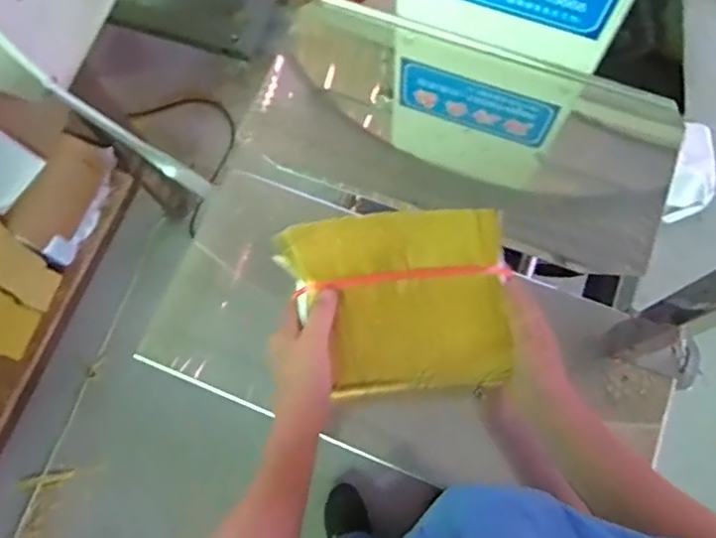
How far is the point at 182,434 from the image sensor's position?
4.770 ft

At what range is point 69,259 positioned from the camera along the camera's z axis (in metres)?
1.10

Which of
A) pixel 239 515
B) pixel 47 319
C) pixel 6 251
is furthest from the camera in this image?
pixel 47 319

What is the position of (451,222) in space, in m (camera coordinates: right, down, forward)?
(0.092, -0.045, 0.598)

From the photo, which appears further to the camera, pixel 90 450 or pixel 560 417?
pixel 90 450

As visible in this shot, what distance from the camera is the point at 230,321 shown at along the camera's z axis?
61.26 inches

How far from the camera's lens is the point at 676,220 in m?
1.51

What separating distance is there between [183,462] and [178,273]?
0.45m

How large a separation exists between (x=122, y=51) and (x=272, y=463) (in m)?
1.37

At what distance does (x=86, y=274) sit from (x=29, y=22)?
59.3cm

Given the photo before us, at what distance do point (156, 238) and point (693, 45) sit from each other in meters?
1.75

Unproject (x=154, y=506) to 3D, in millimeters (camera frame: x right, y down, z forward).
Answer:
(-471, 549, 1414)

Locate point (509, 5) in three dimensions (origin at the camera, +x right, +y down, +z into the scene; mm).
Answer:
(174, -303, 705)

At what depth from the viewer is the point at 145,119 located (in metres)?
1.56

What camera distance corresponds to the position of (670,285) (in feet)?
4.78

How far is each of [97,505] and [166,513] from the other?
151 mm

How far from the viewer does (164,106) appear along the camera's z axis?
62.33 inches

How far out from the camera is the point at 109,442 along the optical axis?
140.9 cm

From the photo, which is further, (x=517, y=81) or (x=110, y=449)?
(x=110, y=449)

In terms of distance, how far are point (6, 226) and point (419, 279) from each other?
28.76 inches

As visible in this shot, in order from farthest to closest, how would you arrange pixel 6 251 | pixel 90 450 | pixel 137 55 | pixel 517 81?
pixel 137 55 > pixel 90 450 > pixel 6 251 > pixel 517 81

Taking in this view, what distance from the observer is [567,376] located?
1.831 feet

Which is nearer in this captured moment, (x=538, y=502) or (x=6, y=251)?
(x=538, y=502)
